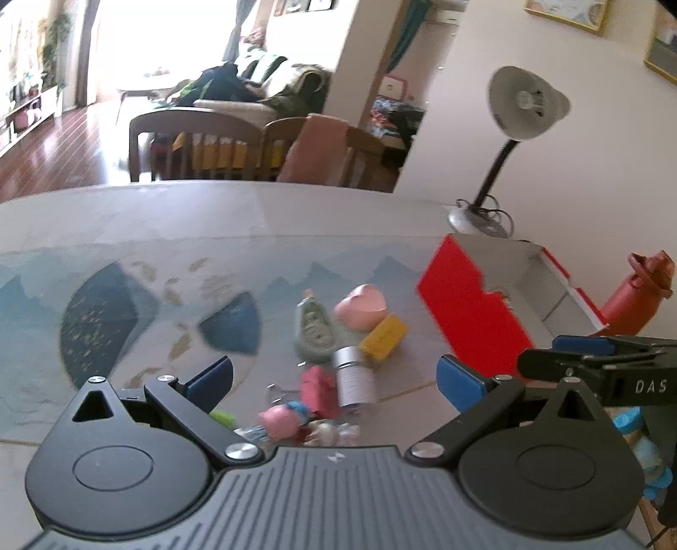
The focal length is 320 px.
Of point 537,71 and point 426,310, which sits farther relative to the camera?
point 537,71

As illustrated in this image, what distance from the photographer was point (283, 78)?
1.50 metres

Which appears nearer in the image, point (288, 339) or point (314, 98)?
point (288, 339)

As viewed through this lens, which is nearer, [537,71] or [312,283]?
[312,283]

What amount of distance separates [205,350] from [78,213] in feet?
1.06

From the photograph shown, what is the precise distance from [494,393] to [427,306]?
1.199ft

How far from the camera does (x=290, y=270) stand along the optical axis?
417 millimetres

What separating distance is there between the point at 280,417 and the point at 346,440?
2.29 inches

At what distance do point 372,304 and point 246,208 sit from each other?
0.849ft

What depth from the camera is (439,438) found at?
64 millimetres

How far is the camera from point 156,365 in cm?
26.7

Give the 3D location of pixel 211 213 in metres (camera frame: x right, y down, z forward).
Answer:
(-0.188, -0.110, 0.450)

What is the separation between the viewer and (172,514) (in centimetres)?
3.8

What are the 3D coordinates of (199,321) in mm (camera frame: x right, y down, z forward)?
(-146, 40, 319)

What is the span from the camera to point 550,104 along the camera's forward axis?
352 mm

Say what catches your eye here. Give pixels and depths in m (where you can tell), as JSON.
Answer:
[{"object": "desk lamp", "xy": [525, 106], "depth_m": 0.389}, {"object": "red-brown bottle", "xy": [635, 296]}, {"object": "pink pig toy", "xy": [284, 417], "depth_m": 0.245}]

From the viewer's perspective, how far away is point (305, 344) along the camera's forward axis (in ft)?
1.07

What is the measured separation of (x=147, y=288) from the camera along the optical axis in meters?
0.32
